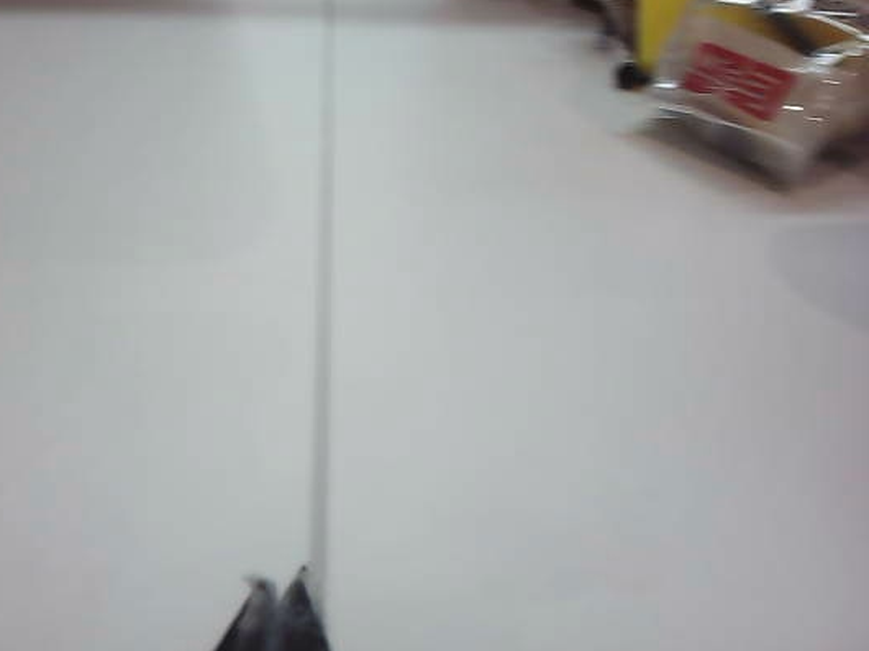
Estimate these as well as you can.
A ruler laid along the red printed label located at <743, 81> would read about 6.0 cm.
